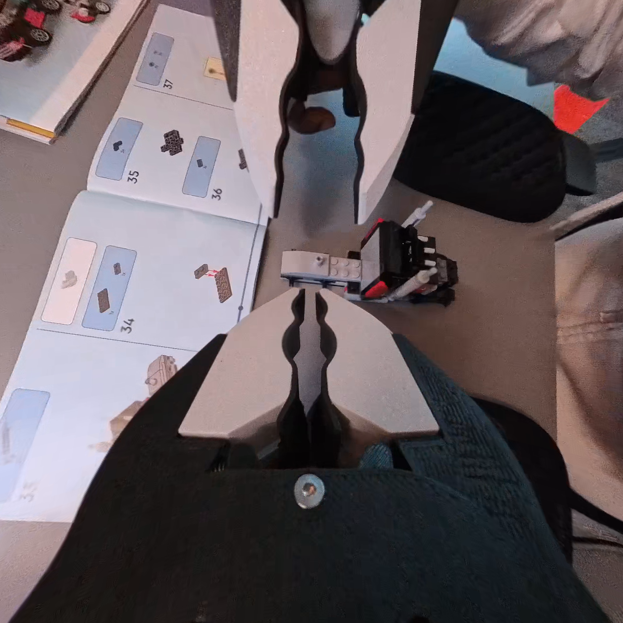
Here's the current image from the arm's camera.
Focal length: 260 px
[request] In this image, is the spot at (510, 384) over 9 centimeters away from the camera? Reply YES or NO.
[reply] YES
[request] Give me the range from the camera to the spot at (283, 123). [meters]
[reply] Around 0.127 meters
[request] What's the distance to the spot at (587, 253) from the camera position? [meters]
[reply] Around 0.224 meters
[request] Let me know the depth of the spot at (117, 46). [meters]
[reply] Around 0.216 meters
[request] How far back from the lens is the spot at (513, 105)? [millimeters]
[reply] Around 248 millimeters
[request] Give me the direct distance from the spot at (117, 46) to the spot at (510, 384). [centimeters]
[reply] Around 41.8 centimeters
